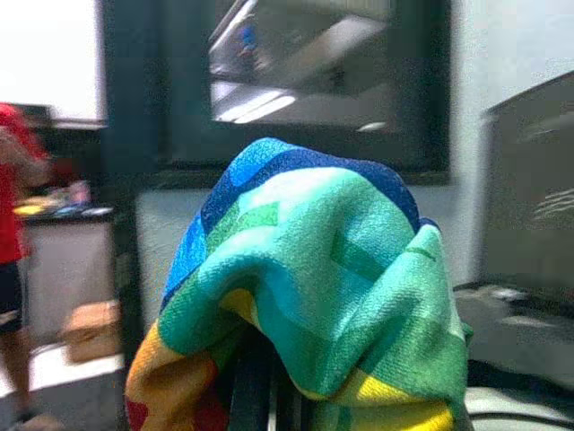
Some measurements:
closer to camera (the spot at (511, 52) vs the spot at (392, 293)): the spot at (392, 293)
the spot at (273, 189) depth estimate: 2.7 inches
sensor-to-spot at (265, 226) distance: 2.5 inches
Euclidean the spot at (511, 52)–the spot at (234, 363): 34.1 inches
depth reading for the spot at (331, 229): 2.5 inches
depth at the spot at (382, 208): 2.6 inches
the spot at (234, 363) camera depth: 3.1 inches
